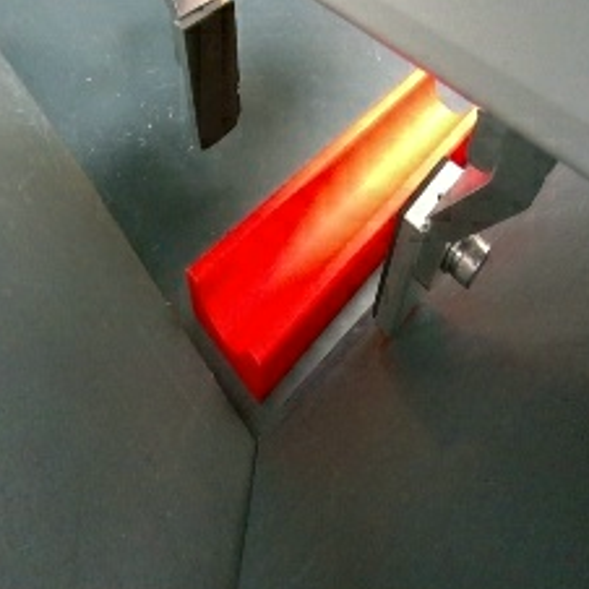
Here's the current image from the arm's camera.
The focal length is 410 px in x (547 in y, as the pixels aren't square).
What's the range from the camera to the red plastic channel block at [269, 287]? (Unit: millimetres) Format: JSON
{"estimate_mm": 149}
